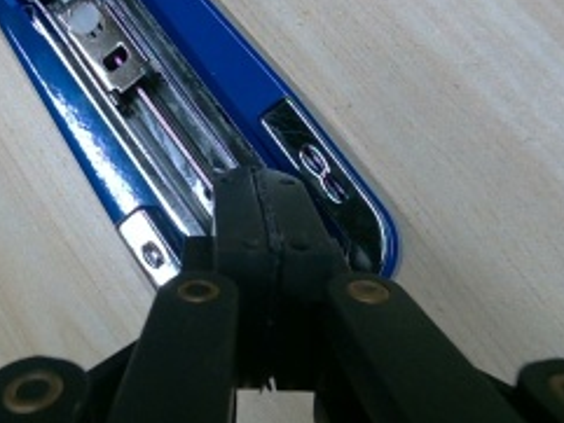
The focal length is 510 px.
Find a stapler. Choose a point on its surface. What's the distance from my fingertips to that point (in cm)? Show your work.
Where the fingertips would meet: at (250, 209), depth ≈ 11.2 cm
Stapler: at (174, 111), depth ≈ 12.6 cm
Forward = object depth - fingertip depth = 12.6 - 11.2 = 1.4 cm
Right of the fingertips ≈ -1.8 cm
Down from the fingertips ≈ -2.3 cm
Total distance = √(forward² + right² + down²) = √(1.4² + (-1.8)² + (-2.3)²) = 3.2 cm
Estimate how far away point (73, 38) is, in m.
0.121
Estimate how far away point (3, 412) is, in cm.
5.2
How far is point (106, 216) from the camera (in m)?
0.145
